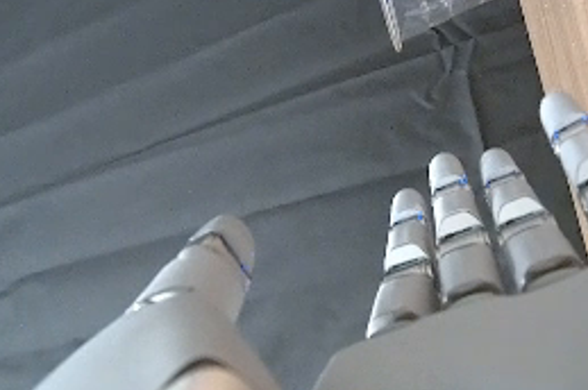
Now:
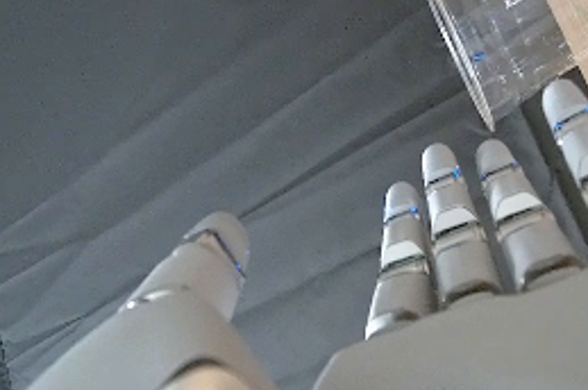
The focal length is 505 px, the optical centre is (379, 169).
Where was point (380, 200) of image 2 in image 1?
[309, 153]
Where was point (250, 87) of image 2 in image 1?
[198, 10]
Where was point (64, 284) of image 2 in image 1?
out of view
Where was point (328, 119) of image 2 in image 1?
[272, 58]
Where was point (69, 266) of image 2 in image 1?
out of view
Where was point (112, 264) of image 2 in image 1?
[17, 165]
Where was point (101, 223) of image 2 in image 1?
[13, 120]
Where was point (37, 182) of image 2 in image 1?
out of view
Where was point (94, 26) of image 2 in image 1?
out of view
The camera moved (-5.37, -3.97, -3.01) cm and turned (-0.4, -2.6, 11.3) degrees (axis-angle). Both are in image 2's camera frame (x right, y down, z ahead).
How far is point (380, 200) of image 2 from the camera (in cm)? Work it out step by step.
In image 1: (309, 153)
Lens distortion: small
Corrected for the turn = (309, 153) rotated by (0.4, 2.6, -11.3) degrees = (330, 161)
Shift in x = 330 - 380 = -50 px
Pixels from centre = 330 - 379 = -49 px
Depth = (focal length · move right - pixels from centre · move ahead) / shift = (505 · (-5.37) - (-49) · (-3.01)) / (-50) = (-2711.85 - 147.49) / (-50) = -2859.34 / (-50) = 57.2 cm
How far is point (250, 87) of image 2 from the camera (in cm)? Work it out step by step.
In image 1: (198, 10)
Lens distortion: small, but non-square pixels can throw off triangulation
Depth by eye ≈ 63.4 cm
